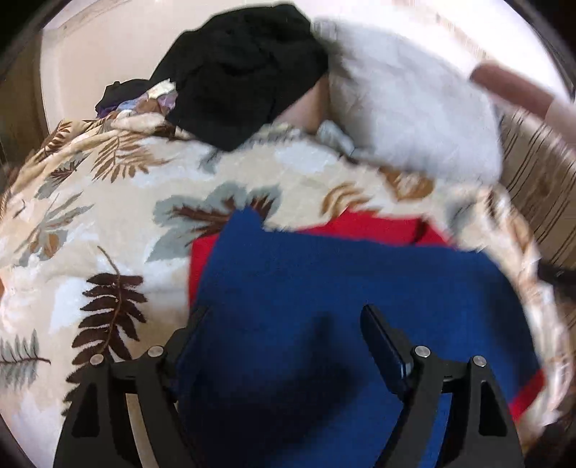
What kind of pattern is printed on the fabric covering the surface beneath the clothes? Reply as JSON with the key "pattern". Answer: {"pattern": "leaves"}
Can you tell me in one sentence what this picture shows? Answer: Dark gripper fingers reach in from the bottom edge over a blue cloth lying on top of a red one, on a patterned cover with a black cloth and a pale pillow behind.
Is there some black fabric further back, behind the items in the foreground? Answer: Yes, there is.
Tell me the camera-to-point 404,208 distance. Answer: 11.2 inches.
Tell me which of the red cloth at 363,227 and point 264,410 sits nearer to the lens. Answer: Point 264,410.
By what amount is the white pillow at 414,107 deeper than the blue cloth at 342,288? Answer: 5.5 inches.
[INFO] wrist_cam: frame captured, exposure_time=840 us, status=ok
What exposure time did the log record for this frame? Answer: 840 us
